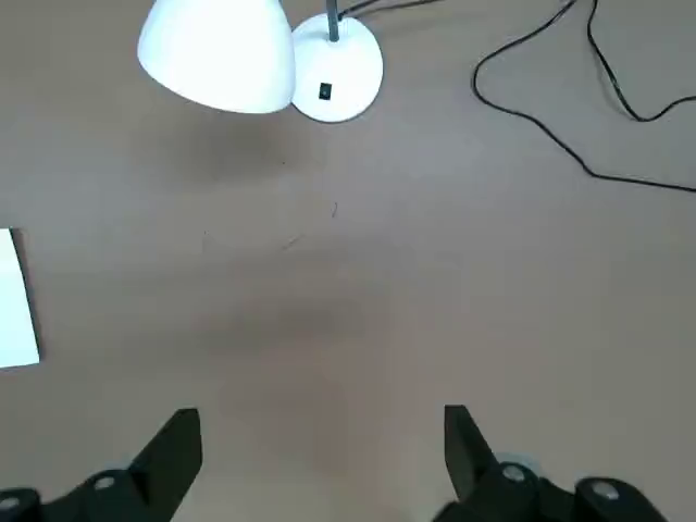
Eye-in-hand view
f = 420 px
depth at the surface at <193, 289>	631 mm.
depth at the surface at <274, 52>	295 mm.
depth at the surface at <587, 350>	623 mm.
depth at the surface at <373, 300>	623 mm.
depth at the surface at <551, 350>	625 mm.
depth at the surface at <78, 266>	632 mm.
